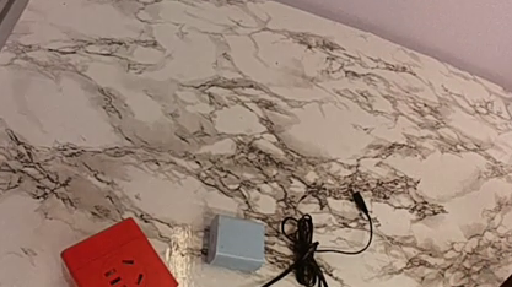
In normalised coordinates running from -1 at the left edge to +1 at the right edge, is the red cube socket's horizontal coordinate negative or positive? negative
With the camera turned upside down around its lens axis, which side of the red cube socket would the small pale-blue block at (235, 237) be on, left or right? left
